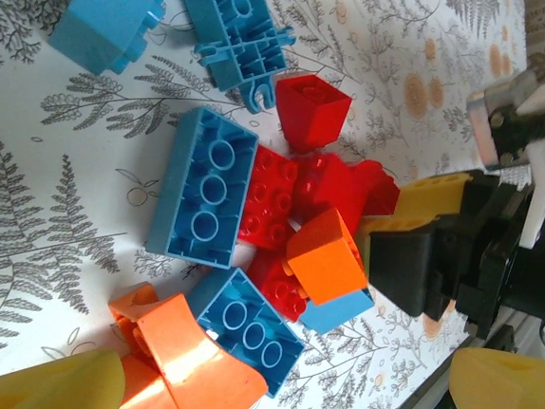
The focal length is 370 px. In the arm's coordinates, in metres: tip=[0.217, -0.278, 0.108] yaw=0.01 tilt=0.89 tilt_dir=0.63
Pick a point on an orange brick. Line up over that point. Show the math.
Orange brick: pixel (189, 371)
Spot straight below the gripper: (180, 323)
Gap right in the picture ≈ 0.004 m
Gap up in the picture ≈ -0.019 m
Picture right, in the arm's axes = (cos(yaw), sin(yaw)) = (cos(0.01), sin(0.01)) = (1.000, 0.010)
Picture up, in the arm's axes = (-sin(yaw), cos(yaw)) = (-0.010, 1.000)
Move = gap right × picture right + gap up × picture up = 0.004 × (1.000, 0.010) + (-0.019) × (-0.010, 1.000) = (0.004, -0.019) m
Target = tip + move = (0.217, -0.278) + (0.004, -0.019) = (0.221, -0.297) m
Length of the move = √(0.004² + (-0.019)²) = 0.019 m
Already lined up (within 0.02 m)? 0.019 < 0.02, so yes
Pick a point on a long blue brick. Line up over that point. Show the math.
Long blue brick: pixel (208, 185)
Spot straight below the gripper: (180, 323)
Gap right in the picture ≈ 0.020 m
Gap up in the picture ≈ 0.055 m
Picture right, in the arm's axes = (cos(yaw), sin(yaw)) = (cos(0.01), sin(0.01)) = (1.000, 0.010)
Picture up, in the arm's axes = (-sin(yaw), cos(yaw)) = (-0.010, 1.000)
Move = gap right × picture right + gap up × picture up = 0.020 × (1.000, 0.010) + 0.055 × (-0.010, 1.000) = (0.019, 0.055) m
Target = tip + move = (0.217, -0.278) + (0.019, 0.055) = (0.236, -0.223) m
Length of the move = √(0.019² + 0.055²) = 0.058 m
Already lined up (within 0.02 m)? 0.058 ≥ 0.02, so no
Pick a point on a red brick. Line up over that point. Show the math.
Red brick: pixel (312, 108)
Spot straight below the gripper: (180, 323)
Gap right in the picture ≈ 0.075 m
Gap up in the picture ≈ 0.098 m
Picture right, in the arm's axes = (cos(yaw), sin(yaw)) = (cos(0.01), sin(0.01)) = (1.000, 0.010)
Picture up, in the arm's axes = (-sin(yaw), cos(yaw)) = (-0.010, 1.000)
Move = gap right × picture right + gap up × picture up = 0.075 × (1.000, 0.010) + 0.098 × (-0.010, 1.000) = (0.074, 0.099) m
Target = tip + move = (0.217, -0.278) + (0.074, 0.099) = (0.291, -0.179) m
Length of the move = √(0.074² + 0.099²) = 0.124 m
Already lined up (within 0.02 m)? 0.124 ≥ 0.02, so no
